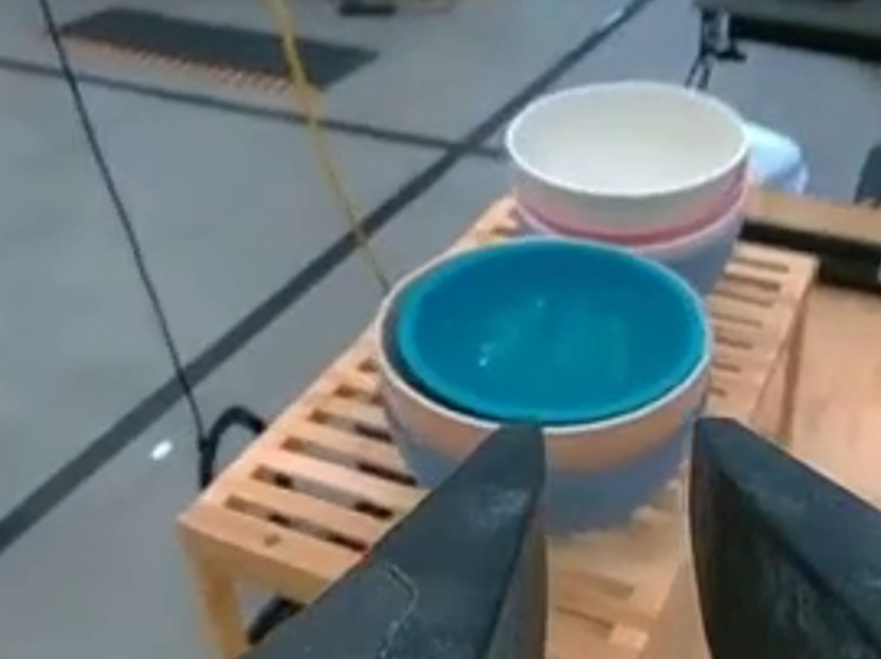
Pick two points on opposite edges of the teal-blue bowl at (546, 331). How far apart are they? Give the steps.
Physical span ≈ 15.9 cm
Edge pixels: (386, 332), (706, 332)
Span in pixels = 706 − 386 = 320 px
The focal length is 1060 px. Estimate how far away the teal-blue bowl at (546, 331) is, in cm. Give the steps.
Distance from the camera = focal length × physical span ÷ span in pixels = 1060 × 15.9 ÷ 320 = 52.7 cm
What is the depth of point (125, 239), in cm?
289.1
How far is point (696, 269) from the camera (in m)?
0.642
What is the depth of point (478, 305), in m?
0.577
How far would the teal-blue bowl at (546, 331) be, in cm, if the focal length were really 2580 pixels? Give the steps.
Distance from the camera = focal length × physical span ÷ span in pixels = 2580 × 15.9 ÷ 320 = 128.2 cm
